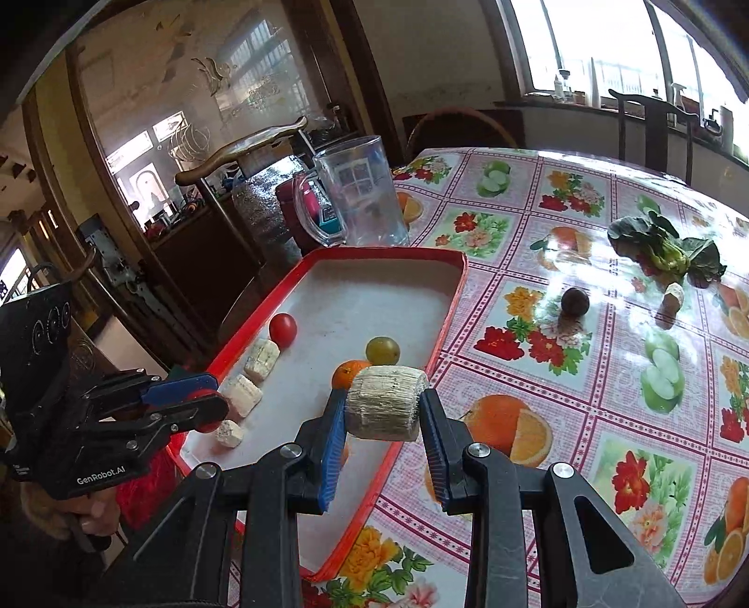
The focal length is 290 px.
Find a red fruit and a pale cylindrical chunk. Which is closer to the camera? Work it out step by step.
Red fruit: at (282, 328), depth ≈ 27.5 cm
Pale cylindrical chunk: at (380, 410), depth ≈ 10.5 cm
Comparison: 10.5 < 27.5
Closer to the camera: pale cylindrical chunk
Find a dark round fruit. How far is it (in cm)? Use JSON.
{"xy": [576, 302], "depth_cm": 20.6}
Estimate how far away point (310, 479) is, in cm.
7.1
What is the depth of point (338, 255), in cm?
35.4
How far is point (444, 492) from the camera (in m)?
0.069
